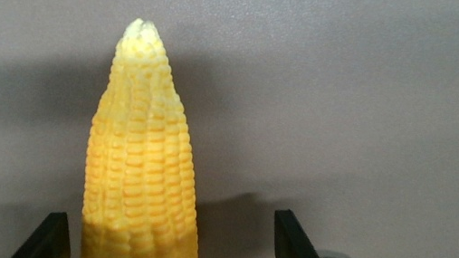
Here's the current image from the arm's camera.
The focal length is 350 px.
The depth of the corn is 0.123 m.
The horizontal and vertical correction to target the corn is 0.009 m to the left and 0.036 m up.
